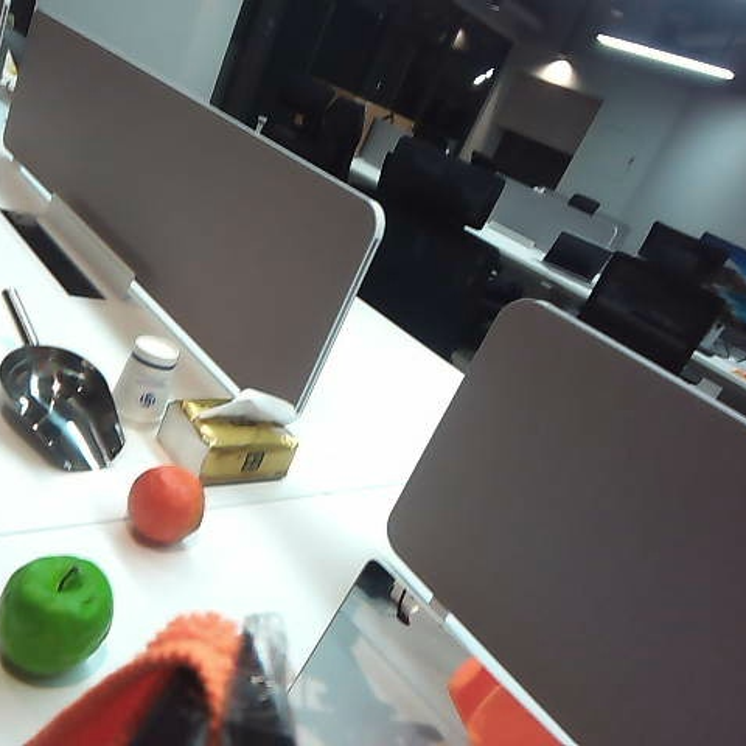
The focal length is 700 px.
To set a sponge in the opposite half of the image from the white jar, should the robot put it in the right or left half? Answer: Right.
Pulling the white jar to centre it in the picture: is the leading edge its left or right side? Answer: Right.
